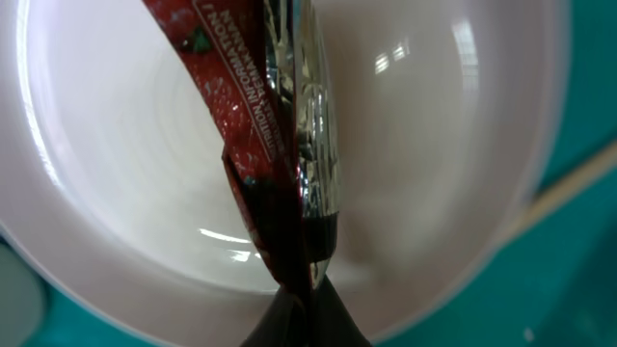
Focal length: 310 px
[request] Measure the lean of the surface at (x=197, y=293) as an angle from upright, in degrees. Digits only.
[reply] 46
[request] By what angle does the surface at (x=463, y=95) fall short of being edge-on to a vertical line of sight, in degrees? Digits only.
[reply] 72
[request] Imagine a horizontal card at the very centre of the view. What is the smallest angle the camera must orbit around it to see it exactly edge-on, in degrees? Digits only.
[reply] 71
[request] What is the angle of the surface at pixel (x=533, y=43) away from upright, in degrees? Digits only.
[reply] 77
